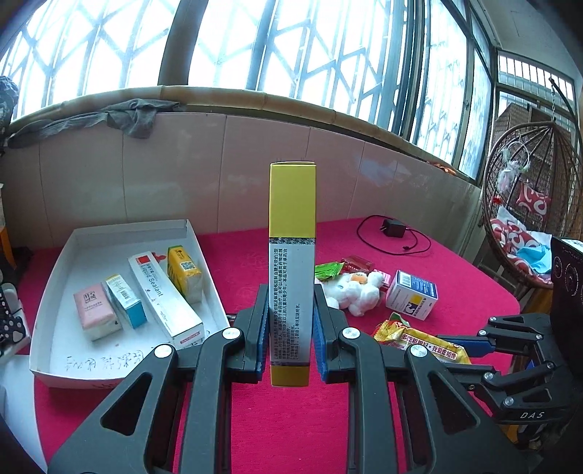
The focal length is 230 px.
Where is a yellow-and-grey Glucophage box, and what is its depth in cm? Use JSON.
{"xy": [292, 180], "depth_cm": 9.7}
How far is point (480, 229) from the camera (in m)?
1.602
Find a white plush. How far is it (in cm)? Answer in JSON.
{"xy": [355, 292], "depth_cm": 29.6}
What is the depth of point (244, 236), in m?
0.481
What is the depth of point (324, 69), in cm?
62.7
